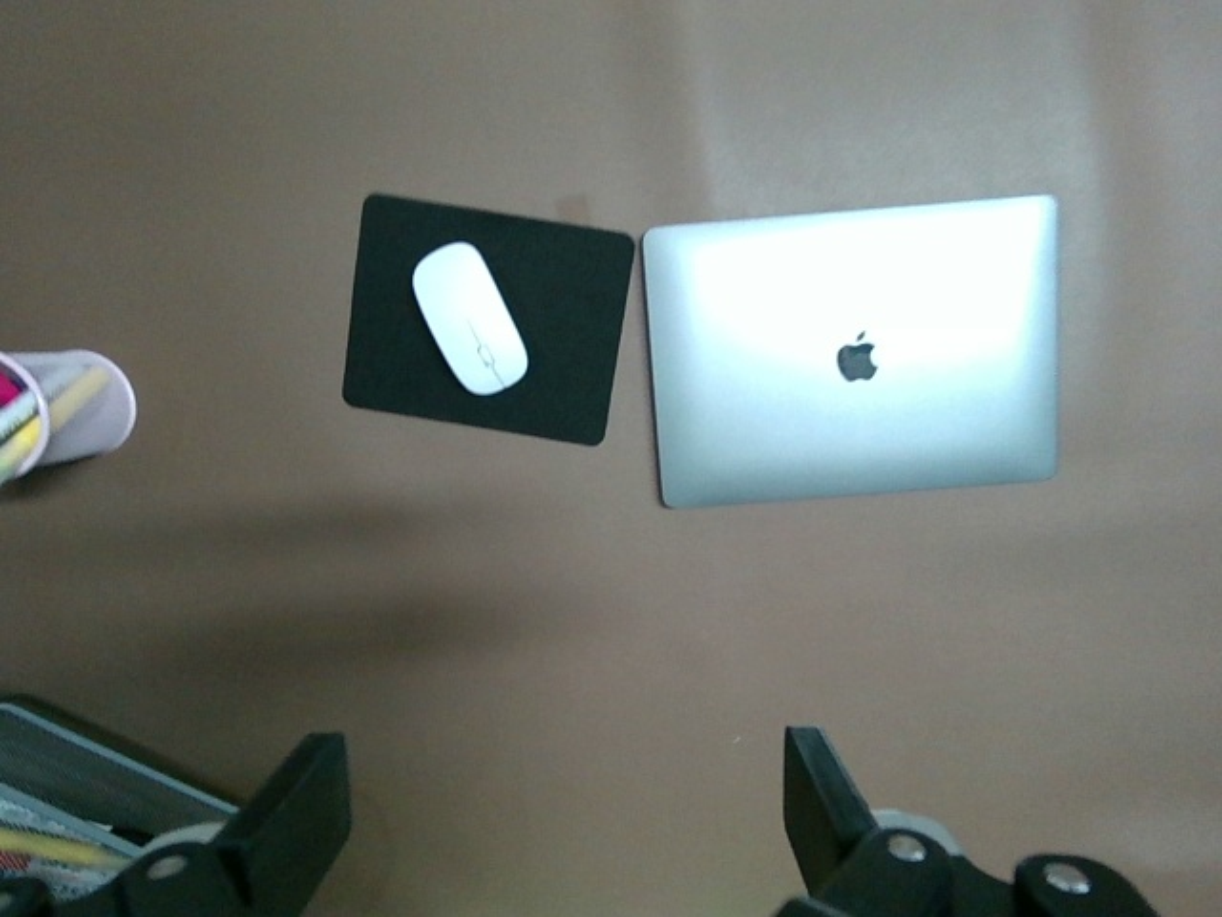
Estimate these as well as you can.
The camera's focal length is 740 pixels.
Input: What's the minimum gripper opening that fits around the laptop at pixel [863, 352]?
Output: 21.0 cm
